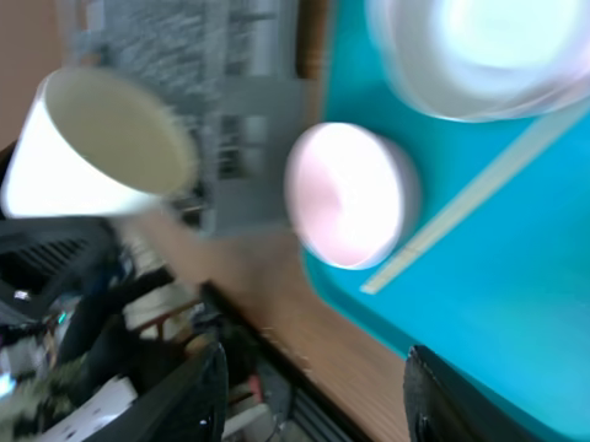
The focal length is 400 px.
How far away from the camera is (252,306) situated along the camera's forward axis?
1.822 feet

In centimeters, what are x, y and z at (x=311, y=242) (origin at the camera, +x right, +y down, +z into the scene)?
(1.6, 1.9, 35.9)

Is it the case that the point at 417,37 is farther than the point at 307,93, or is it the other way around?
the point at 307,93

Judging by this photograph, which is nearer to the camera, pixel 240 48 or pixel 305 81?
pixel 240 48

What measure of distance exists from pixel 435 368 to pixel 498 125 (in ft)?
0.769

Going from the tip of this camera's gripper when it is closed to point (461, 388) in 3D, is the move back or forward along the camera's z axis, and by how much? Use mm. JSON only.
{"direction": "back", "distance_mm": 26}

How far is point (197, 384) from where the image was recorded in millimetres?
75

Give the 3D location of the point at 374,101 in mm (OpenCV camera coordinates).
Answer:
(68, -103, 338)

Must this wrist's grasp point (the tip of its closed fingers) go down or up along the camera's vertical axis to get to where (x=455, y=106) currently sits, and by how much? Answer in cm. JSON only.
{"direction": "up", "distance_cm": 10.9}

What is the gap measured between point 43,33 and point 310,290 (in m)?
0.688

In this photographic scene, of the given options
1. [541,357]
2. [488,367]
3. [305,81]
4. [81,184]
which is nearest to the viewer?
[81,184]

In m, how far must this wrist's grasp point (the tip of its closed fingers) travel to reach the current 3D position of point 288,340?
0.424

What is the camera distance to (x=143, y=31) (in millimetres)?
596

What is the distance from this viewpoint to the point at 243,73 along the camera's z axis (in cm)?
35.3

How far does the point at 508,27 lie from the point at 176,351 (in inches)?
17.99

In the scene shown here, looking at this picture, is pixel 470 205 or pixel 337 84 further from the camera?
pixel 337 84

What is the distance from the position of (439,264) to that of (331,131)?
0.137m

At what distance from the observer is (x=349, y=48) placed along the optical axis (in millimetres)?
342

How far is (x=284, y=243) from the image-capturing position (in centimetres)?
47.4

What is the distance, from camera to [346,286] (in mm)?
403

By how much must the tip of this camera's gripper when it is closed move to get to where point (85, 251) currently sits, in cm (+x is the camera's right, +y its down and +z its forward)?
(-11.6, -1.8, 12.4)

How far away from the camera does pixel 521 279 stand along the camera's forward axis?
266mm

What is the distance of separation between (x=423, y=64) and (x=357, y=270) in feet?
0.648

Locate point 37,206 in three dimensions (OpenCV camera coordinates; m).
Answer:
(-0.123, -0.007, 0.196)

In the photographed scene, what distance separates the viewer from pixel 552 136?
23.6 cm

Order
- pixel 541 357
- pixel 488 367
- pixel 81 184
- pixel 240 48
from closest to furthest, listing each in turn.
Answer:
1. pixel 81 184
2. pixel 541 357
3. pixel 488 367
4. pixel 240 48

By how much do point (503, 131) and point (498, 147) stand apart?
0.036ft
